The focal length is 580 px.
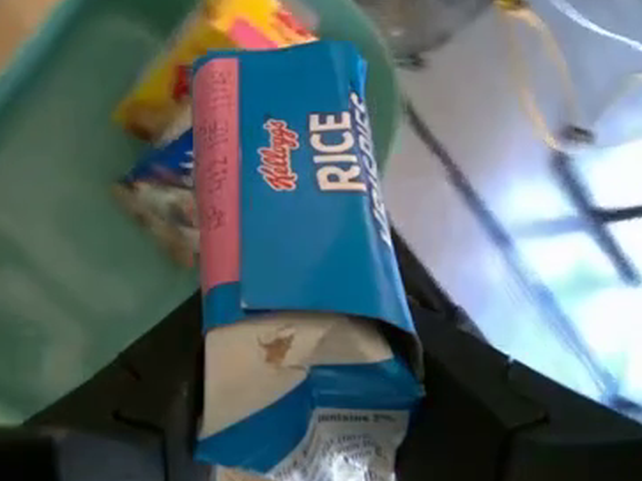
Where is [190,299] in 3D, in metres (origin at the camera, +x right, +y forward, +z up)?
(-0.022, 0.095, -0.010)

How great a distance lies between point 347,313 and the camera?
0.077m

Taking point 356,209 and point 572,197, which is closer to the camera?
point 356,209

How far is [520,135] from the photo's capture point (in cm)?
250.4

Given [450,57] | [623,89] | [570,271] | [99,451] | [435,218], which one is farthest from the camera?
[623,89]

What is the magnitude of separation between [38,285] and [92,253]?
0.036 meters

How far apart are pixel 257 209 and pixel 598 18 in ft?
12.196

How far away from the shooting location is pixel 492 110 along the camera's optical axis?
93.91 inches

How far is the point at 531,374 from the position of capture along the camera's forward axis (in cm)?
7.5

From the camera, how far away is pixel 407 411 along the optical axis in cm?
8.3

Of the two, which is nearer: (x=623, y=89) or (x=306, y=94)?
(x=306, y=94)

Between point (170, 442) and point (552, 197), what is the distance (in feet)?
8.974

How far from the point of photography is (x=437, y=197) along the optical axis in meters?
2.055

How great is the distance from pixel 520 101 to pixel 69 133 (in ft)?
8.240

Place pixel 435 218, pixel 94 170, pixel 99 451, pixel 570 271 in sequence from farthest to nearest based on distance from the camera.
1. pixel 570 271
2. pixel 435 218
3. pixel 94 170
4. pixel 99 451

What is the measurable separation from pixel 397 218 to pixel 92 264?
1619mm

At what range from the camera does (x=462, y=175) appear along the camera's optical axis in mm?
2179

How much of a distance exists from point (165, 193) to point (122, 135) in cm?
6.9

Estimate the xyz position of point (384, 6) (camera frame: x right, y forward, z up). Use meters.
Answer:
(0.169, 1.567, 0.639)

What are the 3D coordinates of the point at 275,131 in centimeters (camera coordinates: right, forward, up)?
(-0.8, 9.3, 1.8)

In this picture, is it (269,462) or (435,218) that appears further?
(435,218)

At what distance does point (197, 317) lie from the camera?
8.8 cm

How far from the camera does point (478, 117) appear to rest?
2308 mm
